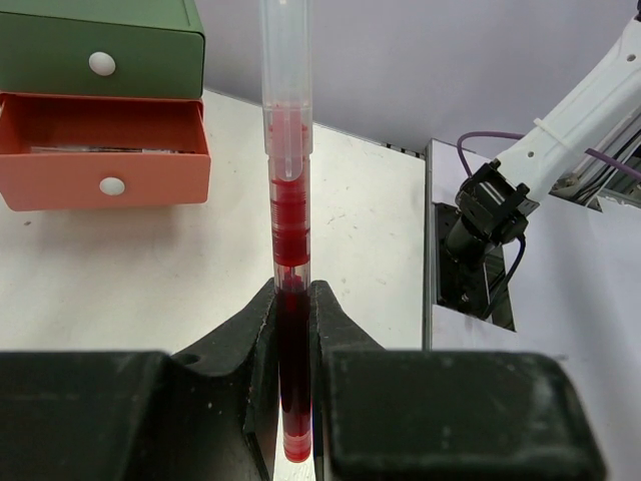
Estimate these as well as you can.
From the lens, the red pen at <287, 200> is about 94 millimetres away.
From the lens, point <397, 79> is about 700 millimetres away.
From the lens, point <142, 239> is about 469 millimetres away.
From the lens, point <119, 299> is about 414 millimetres away.
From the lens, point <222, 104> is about 695 millimetres away.
